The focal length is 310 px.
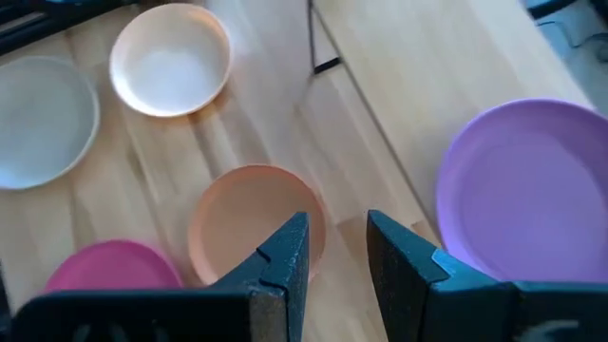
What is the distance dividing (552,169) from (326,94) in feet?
0.965

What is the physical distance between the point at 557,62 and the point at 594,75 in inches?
57.78

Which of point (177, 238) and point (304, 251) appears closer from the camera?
point (304, 251)

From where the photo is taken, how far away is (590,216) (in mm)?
275

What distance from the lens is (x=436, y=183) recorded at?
0.267 m

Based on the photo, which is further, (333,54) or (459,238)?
(333,54)

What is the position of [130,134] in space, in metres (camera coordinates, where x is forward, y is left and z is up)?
(0.461, 0.269, 0.056)

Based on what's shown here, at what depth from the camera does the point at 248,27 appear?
0.491m

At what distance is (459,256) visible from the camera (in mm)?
265

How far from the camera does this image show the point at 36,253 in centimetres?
42.9

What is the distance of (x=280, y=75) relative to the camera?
47.3cm

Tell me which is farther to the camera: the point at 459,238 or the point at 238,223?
the point at 238,223

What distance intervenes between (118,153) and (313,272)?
33.5cm

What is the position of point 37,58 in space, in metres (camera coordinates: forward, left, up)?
(0.467, 0.416, 0.173)

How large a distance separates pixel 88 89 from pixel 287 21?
0.328 metres

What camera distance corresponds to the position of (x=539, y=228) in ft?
0.904

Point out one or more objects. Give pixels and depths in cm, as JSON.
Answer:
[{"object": "purple plate", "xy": [532, 191], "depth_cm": 28.1}]

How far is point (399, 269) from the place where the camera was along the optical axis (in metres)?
0.074
